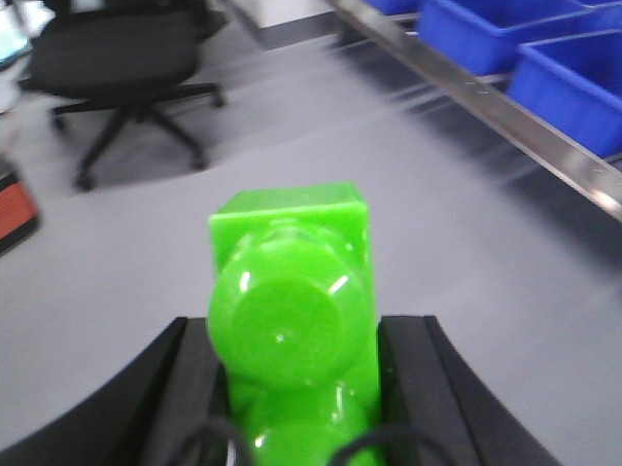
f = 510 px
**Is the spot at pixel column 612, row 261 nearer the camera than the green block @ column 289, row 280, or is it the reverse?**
The green block @ column 289, row 280

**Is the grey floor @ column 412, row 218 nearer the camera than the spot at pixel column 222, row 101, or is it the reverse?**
The grey floor @ column 412, row 218

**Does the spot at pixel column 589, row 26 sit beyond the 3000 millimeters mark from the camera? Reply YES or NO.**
NO

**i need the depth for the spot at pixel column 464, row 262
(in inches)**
61.0 inches

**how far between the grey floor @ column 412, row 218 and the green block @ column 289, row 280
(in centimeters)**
160.9 centimeters

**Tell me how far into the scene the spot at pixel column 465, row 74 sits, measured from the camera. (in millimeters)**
1579 millimeters

